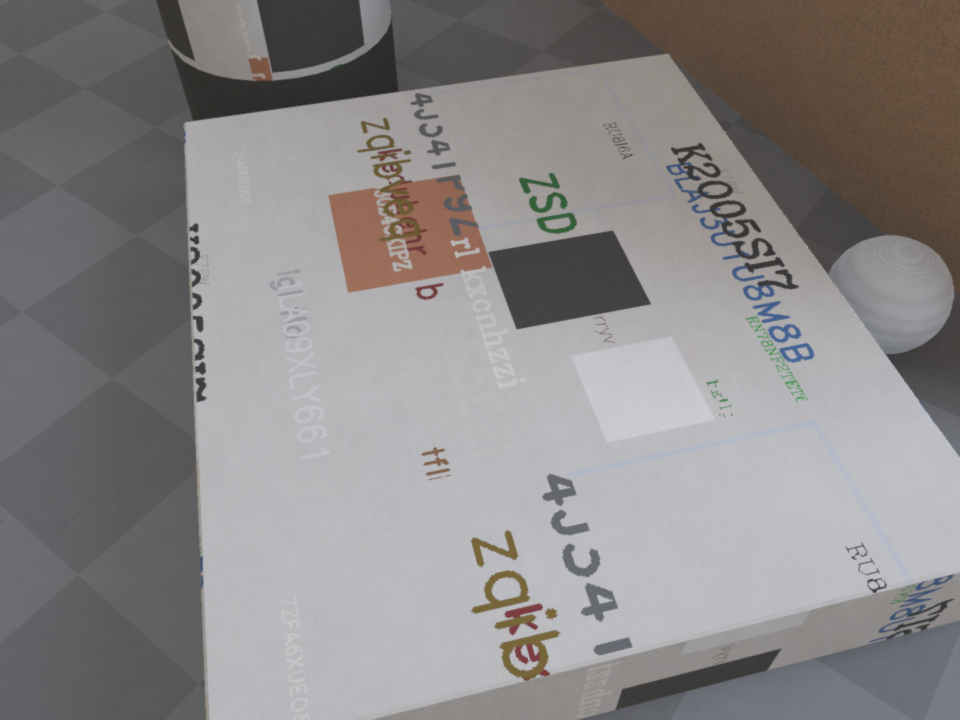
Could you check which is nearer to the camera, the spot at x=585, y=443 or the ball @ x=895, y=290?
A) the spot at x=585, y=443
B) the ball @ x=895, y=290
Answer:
A)
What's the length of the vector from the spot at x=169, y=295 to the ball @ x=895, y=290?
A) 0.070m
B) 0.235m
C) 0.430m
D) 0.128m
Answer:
B)
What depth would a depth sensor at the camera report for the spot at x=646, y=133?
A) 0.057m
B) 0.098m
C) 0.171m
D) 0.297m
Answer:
D)
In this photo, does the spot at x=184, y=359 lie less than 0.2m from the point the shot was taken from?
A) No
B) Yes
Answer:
A)
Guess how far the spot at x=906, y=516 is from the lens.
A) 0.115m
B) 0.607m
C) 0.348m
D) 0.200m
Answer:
D)
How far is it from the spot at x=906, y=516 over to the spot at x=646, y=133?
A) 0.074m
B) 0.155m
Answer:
B)
